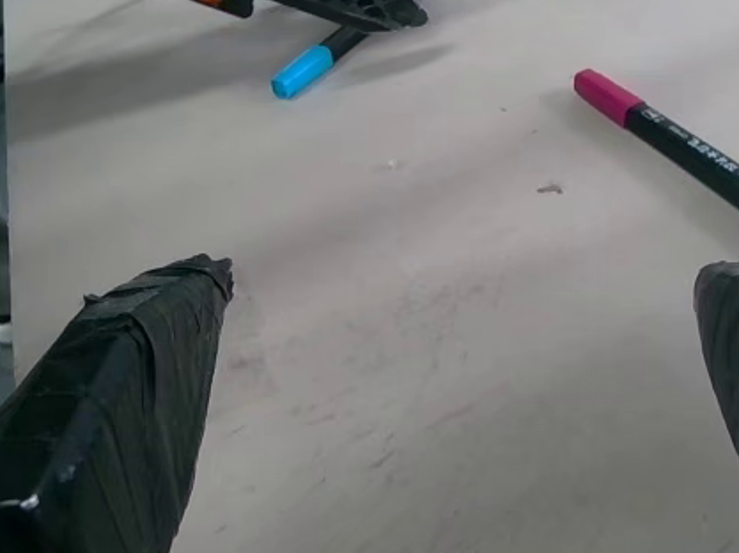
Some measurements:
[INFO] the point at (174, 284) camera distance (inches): 3.5
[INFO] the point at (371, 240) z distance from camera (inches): 8.6
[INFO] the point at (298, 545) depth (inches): 6.1
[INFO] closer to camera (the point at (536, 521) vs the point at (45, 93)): point at (536, 521)
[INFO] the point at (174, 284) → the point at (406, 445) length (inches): 3.7
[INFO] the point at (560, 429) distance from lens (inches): 6.4
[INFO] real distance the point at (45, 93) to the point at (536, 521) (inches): 11.3
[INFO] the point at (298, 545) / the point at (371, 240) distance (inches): 3.8
